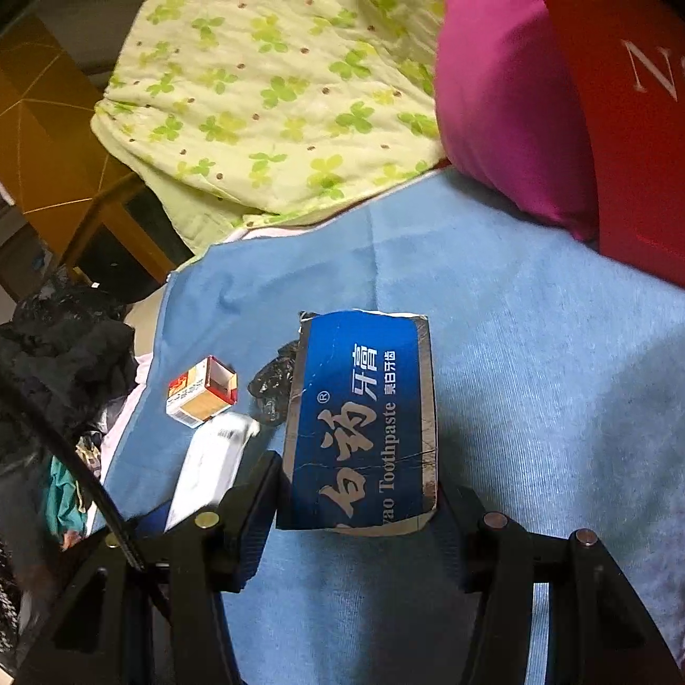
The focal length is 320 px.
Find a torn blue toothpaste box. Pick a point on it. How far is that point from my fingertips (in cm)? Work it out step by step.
Where the fingertips would meet: at (349, 459), depth: about 12.9 cm
Torn blue toothpaste box: at (362, 421), depth: about 11.3 cm
Ahead = object depth - fingertip depth = 11.3 - 12.9 = -1.6 cm
Right of the fingertips: about 0.5 cm
Down from the fingertips: about -1.9 cm
Straight-line distance = sqrt(ahead^2 + right^2 + down^2) = sqrt((-1.6)^2 + 0.5^2 + (-1.9)^2) = 2.5 cm
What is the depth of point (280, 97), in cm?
59.9
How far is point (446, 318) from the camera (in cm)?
25.3
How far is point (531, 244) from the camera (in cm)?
25.3
